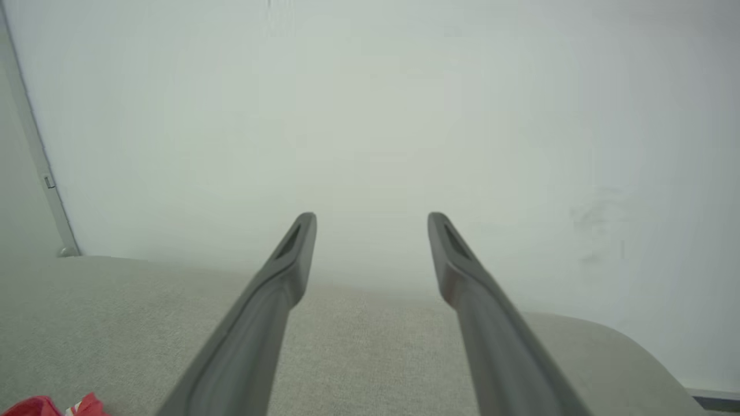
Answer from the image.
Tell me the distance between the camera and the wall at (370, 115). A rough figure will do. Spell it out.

Five hundred sixty-two millimetres.

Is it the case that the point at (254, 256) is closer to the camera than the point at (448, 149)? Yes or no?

No.

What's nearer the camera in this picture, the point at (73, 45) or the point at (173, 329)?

The point at (173, 329).

